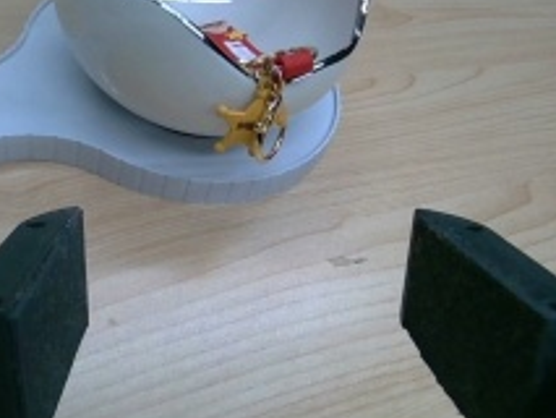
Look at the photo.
**Is the point at (473,173) nearer to the point the photo was taken from than the point at (468,48)? (Y/N)**
Y

**the depth at the point at (264,14) (metres)?**
The point at (264,14) sits 0.293 metres from the camera.

**For the point at (30,270) and the point at (176,103), which is farther from the camera?**
From the camera's viewpoint, the farther of the point at (30,270) and the point at (176,103) is the point at (176,103).

**Work out how far the point at (126,265) is from the camera's viewpoint. (in metres)**
The distance from the camera to the point at (126,265) is 0.223 metres.

**Camera distance of the point at (554,252) (metres)?**
Seen from the camera, the point at (554,252) lies at a depth of 0.318 metres.

**I'm wondering how far the point at (473,173) is from the point at (264,14). (in metres)**
The 3D distance between the point at (264,14) and the point at (473,173) comes to 0.148 metres.

